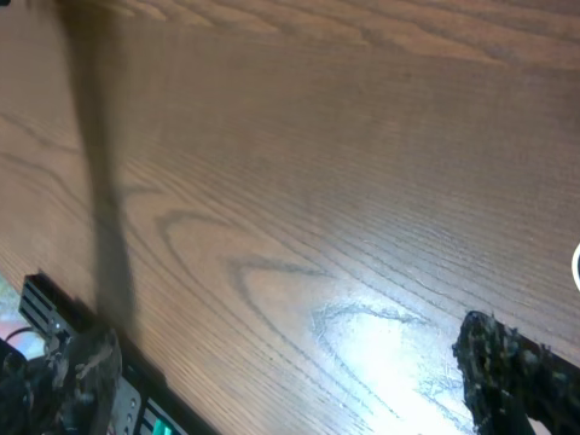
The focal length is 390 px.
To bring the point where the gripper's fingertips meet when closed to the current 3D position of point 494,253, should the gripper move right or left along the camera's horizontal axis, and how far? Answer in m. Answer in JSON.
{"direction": "right", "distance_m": 0.135}

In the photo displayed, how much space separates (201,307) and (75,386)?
0.318 meters

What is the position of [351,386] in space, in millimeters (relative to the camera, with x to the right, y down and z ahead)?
(48, 132, 309)

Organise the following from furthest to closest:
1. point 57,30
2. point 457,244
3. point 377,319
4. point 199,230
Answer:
point 57,30 > point 199,230 > point 377,319 > point 457,244

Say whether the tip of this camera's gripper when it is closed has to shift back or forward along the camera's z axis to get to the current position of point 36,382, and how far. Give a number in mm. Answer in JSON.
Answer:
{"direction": "back", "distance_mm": 23}

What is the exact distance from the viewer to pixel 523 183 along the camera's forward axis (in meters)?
0.248

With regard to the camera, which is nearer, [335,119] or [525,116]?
[525,116]

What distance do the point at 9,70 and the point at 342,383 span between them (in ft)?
2.347

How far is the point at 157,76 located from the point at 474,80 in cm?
32.8

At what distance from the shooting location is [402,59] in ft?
0.946

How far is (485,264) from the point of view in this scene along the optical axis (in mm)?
259

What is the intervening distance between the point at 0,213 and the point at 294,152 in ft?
1.937

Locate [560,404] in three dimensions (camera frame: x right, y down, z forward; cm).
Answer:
(4.8, 3.3, 7.0)

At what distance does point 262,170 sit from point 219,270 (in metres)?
0.107

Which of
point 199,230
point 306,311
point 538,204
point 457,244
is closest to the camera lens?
point 538,204

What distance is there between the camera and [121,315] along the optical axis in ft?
1.529

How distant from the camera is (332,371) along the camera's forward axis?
1.040ft

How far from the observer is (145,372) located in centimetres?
44.2

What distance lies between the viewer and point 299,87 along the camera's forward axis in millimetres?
335

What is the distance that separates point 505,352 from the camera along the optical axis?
8.7 centimetres

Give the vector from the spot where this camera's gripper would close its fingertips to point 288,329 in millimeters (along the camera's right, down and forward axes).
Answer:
(1, 62, 245)

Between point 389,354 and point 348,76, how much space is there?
216 mm

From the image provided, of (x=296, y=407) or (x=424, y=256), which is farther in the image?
(x=296, y=407)

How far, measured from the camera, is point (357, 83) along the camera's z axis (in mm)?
307

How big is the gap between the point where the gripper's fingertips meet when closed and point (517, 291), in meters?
0.213

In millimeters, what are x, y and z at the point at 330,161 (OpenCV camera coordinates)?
(33, -46, 319)

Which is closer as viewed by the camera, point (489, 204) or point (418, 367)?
point (489, 204)
